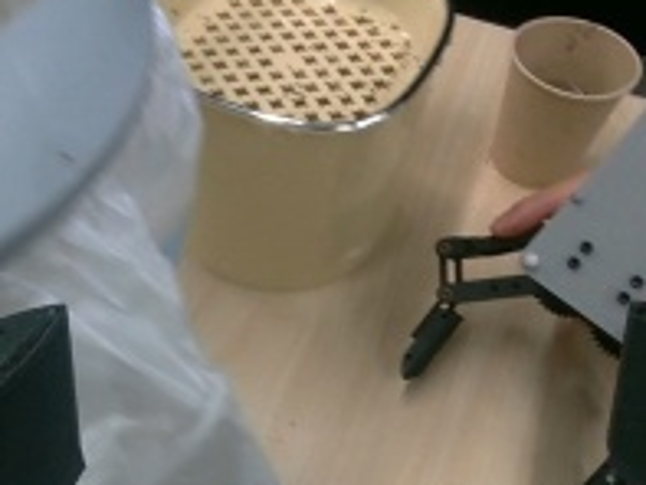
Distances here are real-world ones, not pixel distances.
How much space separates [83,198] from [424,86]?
0.24m

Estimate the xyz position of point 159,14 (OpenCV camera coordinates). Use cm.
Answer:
(-3.3, -4.5, 14.4)

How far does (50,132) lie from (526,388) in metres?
0.31

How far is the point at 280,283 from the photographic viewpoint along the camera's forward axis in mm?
389

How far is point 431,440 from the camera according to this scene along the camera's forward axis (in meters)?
0.35

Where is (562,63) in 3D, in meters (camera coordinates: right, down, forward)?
(0.149, -0.111, 0.465)

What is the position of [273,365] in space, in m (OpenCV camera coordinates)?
(-0.026, 0.064, 0.366)

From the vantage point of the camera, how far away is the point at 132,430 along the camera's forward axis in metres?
0.11

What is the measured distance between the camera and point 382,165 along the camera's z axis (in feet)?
1.12

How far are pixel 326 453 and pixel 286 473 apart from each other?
22 mm

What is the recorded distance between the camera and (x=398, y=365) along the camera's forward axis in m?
0.37

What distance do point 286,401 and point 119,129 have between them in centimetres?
25.5

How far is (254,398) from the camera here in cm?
35.3

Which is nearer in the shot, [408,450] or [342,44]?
[408,450]

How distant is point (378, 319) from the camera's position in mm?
391

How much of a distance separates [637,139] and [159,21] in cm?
19.0

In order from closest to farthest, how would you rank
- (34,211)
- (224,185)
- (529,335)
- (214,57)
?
(34,211), (224,185), (214,57), (529,335)

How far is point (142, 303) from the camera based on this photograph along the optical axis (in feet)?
0.37

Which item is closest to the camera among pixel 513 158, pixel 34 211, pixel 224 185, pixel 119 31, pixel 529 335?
pixel 34 211

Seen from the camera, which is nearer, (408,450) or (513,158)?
(408,450)

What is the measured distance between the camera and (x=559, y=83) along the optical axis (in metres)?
0.47

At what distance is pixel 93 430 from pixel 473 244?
25.9cm

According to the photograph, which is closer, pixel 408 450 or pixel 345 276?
pixel 408 450
